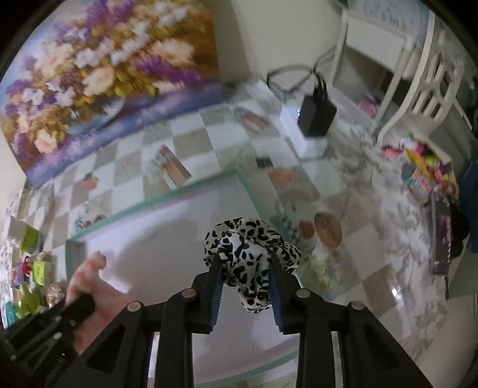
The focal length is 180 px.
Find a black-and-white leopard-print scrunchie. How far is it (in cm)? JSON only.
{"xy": [248, 251], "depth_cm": 10.9}
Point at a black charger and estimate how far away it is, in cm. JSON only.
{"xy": [314, 116], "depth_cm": 22.3}
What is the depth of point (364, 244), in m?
0.219
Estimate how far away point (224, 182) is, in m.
0.246
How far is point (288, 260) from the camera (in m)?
0.123
